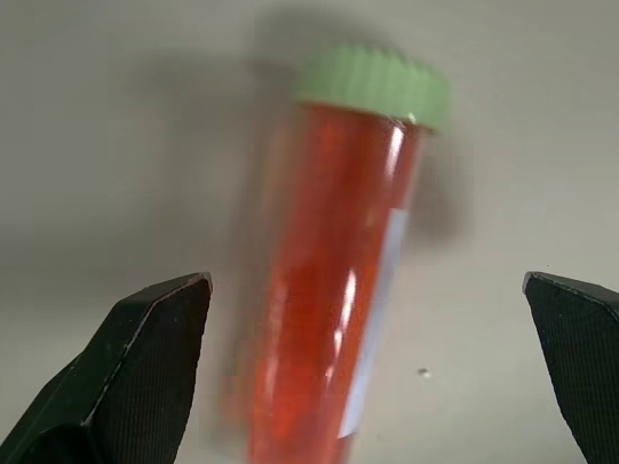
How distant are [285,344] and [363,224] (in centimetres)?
3.4

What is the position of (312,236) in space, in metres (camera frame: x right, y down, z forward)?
(0.001, 0.001, 0.102)

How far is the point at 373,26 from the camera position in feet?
0.363

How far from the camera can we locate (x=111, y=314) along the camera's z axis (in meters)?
0.072

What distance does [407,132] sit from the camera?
98 mm

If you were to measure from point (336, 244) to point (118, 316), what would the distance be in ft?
0.155

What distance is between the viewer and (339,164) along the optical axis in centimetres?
9.8

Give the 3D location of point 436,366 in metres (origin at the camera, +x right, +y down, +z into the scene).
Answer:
(0.035, 0.037, 0.122)

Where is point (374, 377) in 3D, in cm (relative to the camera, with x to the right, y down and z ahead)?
(1.8, 4.1, 12.4)

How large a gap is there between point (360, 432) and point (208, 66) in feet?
0.343

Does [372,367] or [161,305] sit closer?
[161,305]

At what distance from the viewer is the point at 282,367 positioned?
10.9cm

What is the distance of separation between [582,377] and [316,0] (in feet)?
0.322

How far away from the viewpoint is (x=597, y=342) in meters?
0.072

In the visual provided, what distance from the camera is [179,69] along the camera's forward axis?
110mm

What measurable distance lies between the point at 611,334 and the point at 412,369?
0.062m

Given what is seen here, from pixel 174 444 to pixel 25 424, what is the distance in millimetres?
27

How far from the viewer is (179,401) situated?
0.264 feet

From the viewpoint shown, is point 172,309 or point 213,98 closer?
point 172,309

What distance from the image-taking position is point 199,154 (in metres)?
0.114

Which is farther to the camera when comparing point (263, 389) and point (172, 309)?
point (263, 389)
